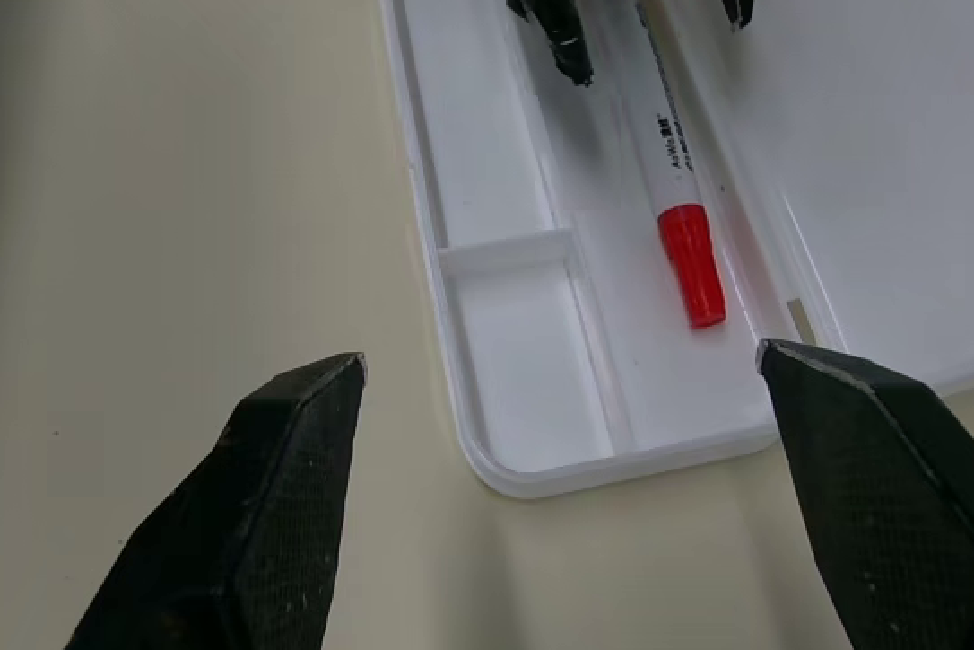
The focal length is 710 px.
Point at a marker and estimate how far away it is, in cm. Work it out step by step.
Pixel: (655, 124)
Endpoints: (637, 146), (682, 133)
Span in the image = sqrt((682 - 637)**2 + (146 - 133)**2) = 47 px
True span ~ 1.3 cm
Depth = focal length * true span / span in the image = 710 * 1.3 / 47 = 19.6 cm
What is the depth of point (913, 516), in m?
0.067
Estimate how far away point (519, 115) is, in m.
0.215
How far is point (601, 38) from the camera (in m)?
0.223
